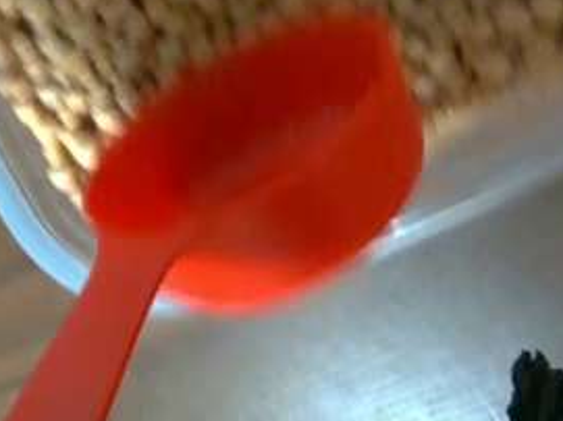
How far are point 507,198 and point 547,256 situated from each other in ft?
0.064

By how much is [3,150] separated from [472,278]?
138mm

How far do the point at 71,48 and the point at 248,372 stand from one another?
0.123m

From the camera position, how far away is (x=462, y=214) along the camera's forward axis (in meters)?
0.207

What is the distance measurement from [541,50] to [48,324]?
178 millimetres

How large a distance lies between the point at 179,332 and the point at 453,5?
0.446ft

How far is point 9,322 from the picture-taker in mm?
239

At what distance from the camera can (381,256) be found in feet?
0.699

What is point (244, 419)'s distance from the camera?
231 millimetres

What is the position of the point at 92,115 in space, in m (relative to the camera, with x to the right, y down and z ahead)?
(-0.046, -0.023, 0.158)

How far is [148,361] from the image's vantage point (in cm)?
23.2

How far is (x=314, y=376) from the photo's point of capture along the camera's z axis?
224 millimetres

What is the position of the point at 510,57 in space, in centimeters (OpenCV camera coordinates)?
(4.5, -3.1, 14.7)

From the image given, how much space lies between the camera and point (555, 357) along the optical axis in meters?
0.211

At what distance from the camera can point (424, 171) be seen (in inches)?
5.65

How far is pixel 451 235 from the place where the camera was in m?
0.209

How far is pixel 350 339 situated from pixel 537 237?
0.061 meters

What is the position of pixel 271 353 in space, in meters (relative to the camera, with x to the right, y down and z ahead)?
(-0.004, 0.047, 0.224)
